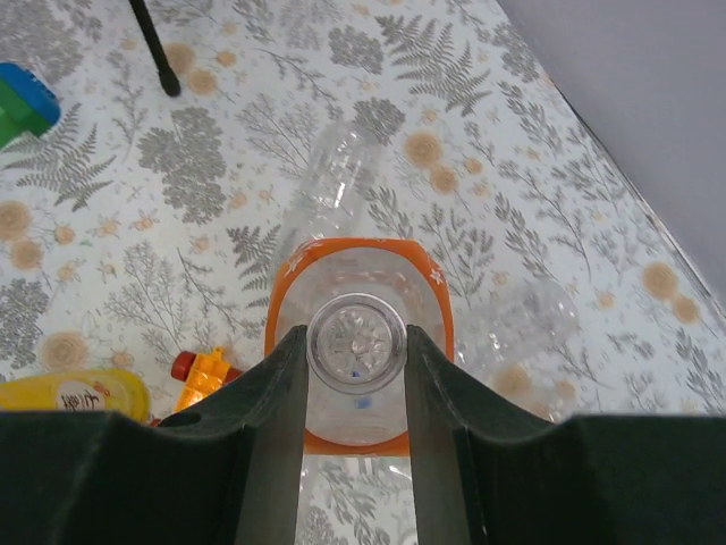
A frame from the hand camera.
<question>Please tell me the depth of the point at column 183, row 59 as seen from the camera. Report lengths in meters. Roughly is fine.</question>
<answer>0.48 m</answer>
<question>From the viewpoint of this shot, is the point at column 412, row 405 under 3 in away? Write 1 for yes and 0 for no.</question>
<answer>0</answer>
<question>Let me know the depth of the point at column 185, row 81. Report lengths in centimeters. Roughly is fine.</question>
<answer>48 cm</answer>
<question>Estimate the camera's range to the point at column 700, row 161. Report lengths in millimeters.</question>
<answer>431 mm</answer>
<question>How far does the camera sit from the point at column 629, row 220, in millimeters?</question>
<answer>487 mm</answer>
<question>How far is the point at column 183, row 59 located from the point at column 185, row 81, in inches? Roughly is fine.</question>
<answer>1 in</answer>
